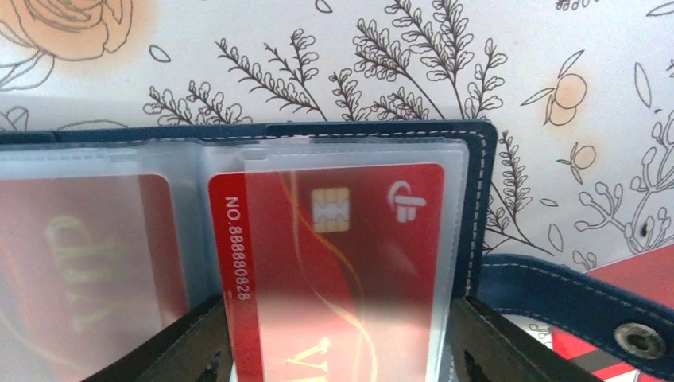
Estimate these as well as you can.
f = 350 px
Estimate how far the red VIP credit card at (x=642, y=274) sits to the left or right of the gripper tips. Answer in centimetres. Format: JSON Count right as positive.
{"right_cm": 10.1}
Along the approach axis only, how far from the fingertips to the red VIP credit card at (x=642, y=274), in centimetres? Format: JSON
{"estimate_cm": 2.2}
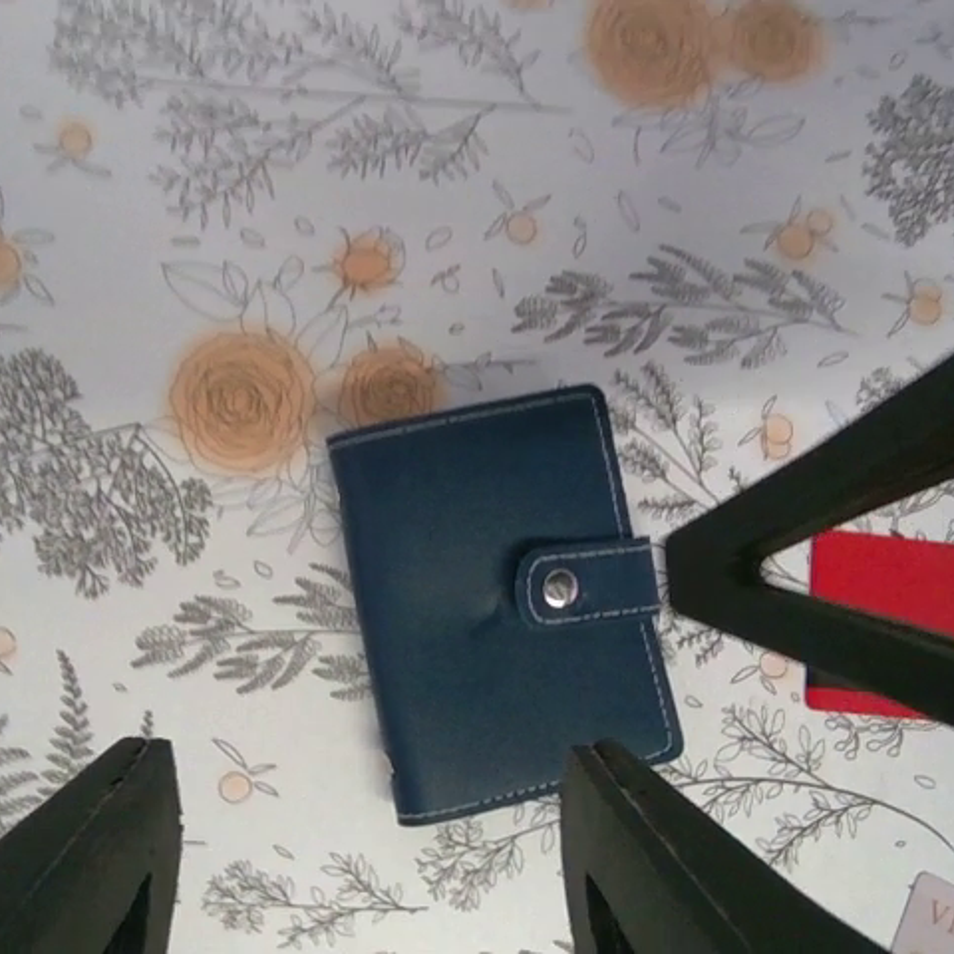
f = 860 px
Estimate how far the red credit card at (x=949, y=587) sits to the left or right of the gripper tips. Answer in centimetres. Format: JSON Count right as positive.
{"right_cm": 17.7}
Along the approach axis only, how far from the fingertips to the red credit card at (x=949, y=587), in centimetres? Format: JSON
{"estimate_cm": 15.3}
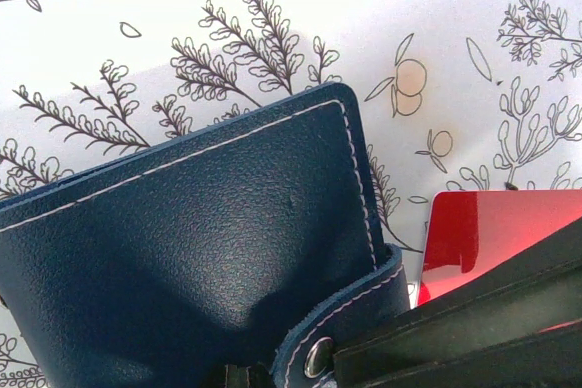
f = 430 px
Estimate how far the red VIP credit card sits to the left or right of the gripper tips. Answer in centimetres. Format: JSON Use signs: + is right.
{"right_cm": 7.0}
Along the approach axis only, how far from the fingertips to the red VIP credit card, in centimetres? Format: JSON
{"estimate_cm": 3.9}
